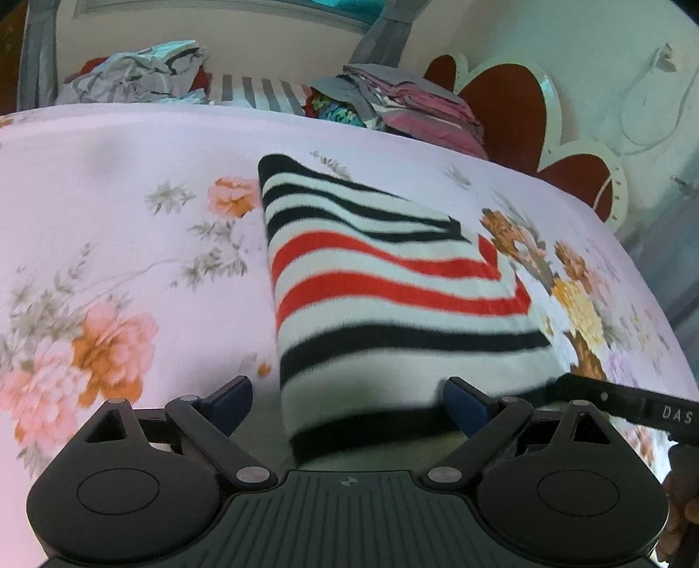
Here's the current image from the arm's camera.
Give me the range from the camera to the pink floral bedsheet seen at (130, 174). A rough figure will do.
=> 24 cm
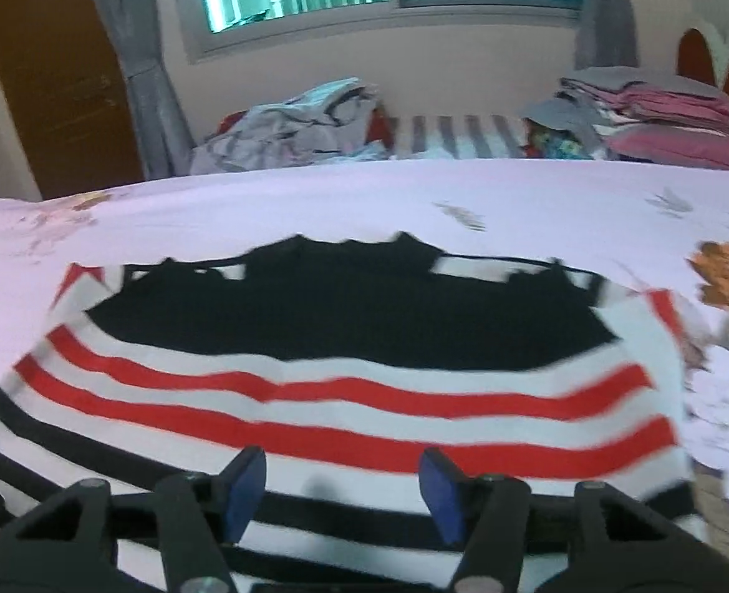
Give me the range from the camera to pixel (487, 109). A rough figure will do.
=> 171 cm
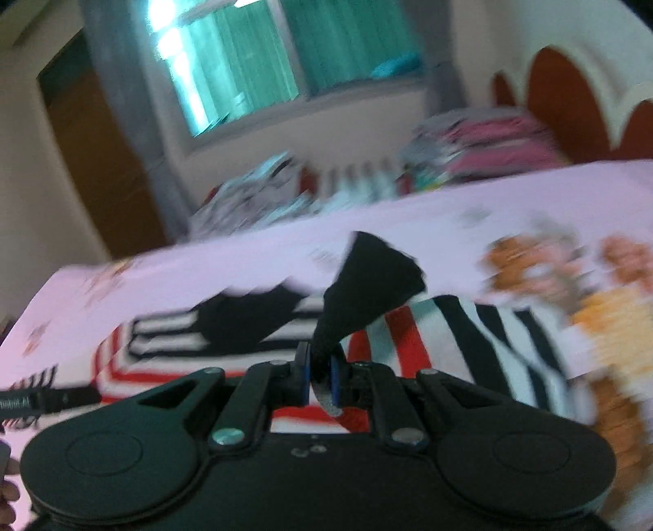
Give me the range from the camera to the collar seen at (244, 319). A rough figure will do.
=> 36 cm
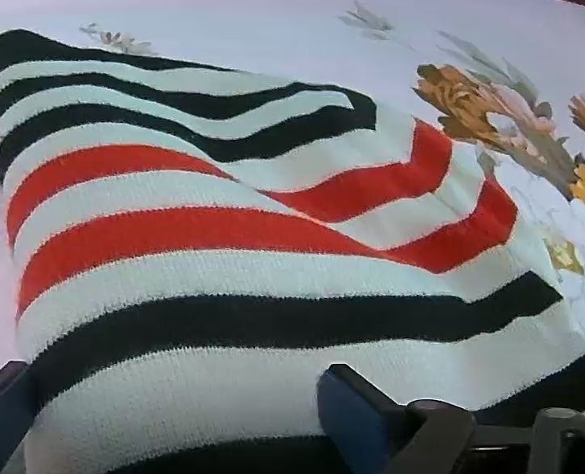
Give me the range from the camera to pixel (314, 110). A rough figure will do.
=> 28 cm
